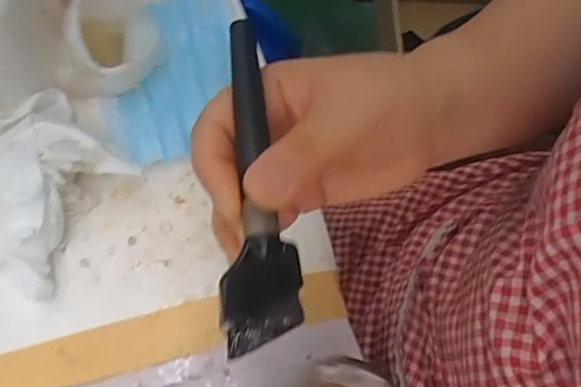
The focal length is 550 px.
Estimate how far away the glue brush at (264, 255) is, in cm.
21.5
